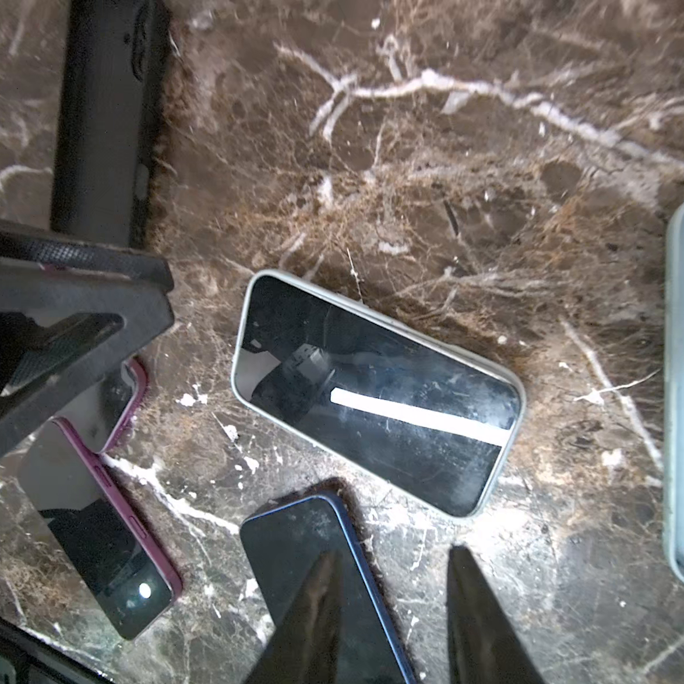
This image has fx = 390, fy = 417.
### After rotating the frame by 180°, which direction from the pink phone at pixel [101, 514], right or left, would you look to find the navy phone at pixel [299, 539]?
left

### If this photo were rotated 90 degrees clockwise, would the pink phone at pixel [101, 514] end up nearer the bottom or top?
top

### From the camera's view, which side of the navy phone at pixel [299, 539], right or left, is nearer to the gripper?
right

